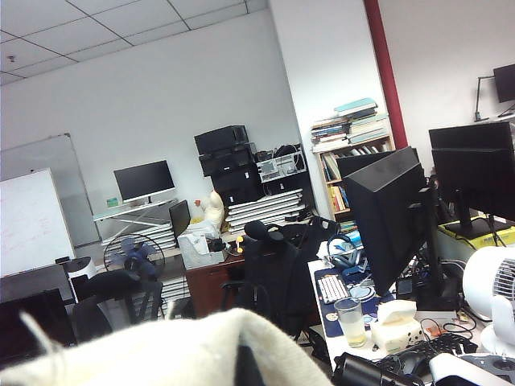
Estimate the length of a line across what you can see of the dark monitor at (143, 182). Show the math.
Actual span ≈ 52.9 cm
Endpoints: (119, 188), (171, 177)
Span in pixels = √((171 − 119)² + (188 − 177)²) = 53 px
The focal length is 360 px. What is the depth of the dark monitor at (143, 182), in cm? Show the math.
Distance = focal length × actual span / span in pixels = 360 × 52.9 / 53 = 359.3 cm
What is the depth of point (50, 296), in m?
3.573
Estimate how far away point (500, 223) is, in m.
1.600
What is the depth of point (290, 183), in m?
3.633
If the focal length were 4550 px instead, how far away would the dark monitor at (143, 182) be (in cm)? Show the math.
Distance = focal length × actual span / span in pixels = 4550 × 52.9 / 53 = 4541.4 cm
